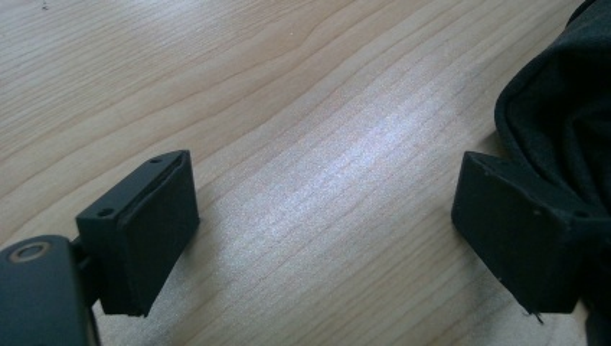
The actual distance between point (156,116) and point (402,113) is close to ninety-three millimetres.
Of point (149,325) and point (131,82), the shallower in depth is point (149,325).
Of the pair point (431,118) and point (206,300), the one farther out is point (431,118).
